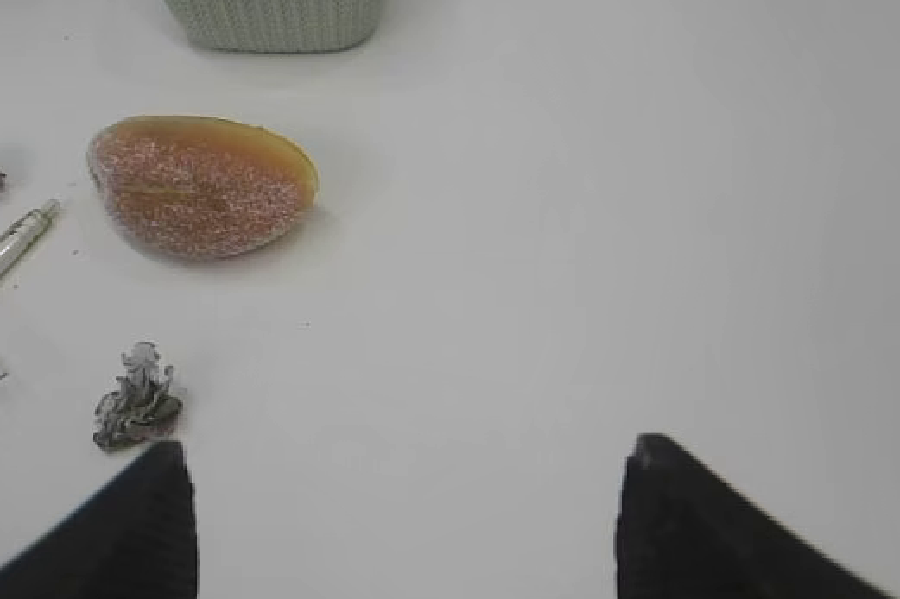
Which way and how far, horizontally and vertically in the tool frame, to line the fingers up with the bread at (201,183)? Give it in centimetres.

The sideways and vertical offset from the gripper's axis to the bread at (201,183) is 8.7 centimetres left and 4.6 centimetres down.

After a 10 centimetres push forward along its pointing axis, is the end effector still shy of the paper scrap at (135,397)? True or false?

true

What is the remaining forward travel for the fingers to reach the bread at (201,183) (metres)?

Around 0.277 metres to go.

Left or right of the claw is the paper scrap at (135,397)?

Left, that's it.

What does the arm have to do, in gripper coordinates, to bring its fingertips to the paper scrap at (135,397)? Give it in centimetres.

The hand-frame displacement from the fingertips to the paper scrap at (135,397) is 10.9 centimetres left, 11.9 centimetres down and 21.0 centimetres forward.

